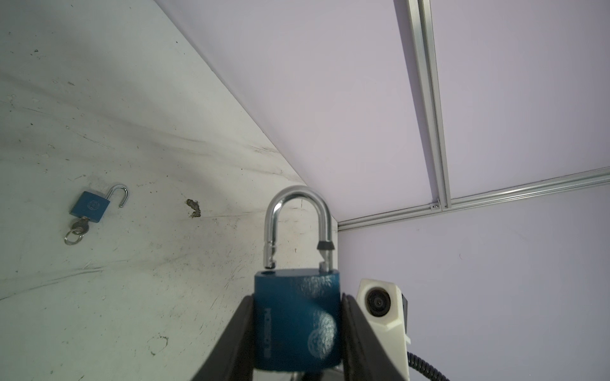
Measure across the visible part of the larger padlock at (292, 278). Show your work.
Actual size ≈ 3.6 cm
Endpoints: (254, 279), (339, 278)
Apparent size = √((339 - 254)² + (279 - 278)²) = 85 px
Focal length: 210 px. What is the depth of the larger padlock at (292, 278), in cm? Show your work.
Depth = focal length × actual size / apparent size = 210 × 3.6 / 85 = 8.9 cm
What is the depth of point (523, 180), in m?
0.618
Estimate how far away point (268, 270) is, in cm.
10.1
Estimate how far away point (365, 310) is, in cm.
18.1
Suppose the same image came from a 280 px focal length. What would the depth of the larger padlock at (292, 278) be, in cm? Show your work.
Depth = focal length × actual size / apparent size = 280 × 3.6 / 85 = 11.9 cm
